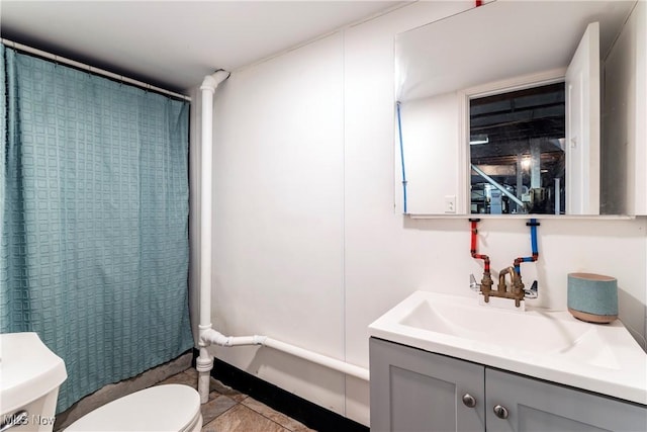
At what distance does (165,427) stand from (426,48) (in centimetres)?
189

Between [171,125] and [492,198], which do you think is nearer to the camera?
[492,198]

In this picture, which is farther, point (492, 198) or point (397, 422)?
point (492, 198)

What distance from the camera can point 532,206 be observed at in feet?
3.57

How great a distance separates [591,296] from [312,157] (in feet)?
4.14

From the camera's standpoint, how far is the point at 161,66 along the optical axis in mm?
1931

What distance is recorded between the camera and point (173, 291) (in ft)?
7.06

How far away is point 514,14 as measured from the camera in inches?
44.6

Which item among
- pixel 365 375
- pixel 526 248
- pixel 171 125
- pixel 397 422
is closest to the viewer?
pixel 397 422

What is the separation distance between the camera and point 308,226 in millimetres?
1653

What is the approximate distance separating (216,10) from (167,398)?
1.78 meters

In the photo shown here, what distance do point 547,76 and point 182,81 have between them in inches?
85.7

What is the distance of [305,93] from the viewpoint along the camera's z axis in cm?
166

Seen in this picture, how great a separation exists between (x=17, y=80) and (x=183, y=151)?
899mm

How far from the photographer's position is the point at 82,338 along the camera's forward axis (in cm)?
173

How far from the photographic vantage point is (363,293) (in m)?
1.47

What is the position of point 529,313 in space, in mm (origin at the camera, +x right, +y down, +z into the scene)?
(711, 336, 1040)

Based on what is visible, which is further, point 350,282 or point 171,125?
point 171,125

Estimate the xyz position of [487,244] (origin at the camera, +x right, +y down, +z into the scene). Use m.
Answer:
(0.65, 0.11, 1.18)

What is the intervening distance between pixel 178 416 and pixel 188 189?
151 centimetres

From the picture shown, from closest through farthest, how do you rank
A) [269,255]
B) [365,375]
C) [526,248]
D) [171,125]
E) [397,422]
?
[397,422]
[526,248]
[365,375]
[269,255]
[171,125]

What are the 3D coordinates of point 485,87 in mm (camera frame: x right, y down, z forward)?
(651, -515, 1207)

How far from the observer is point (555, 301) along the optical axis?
3.53ft
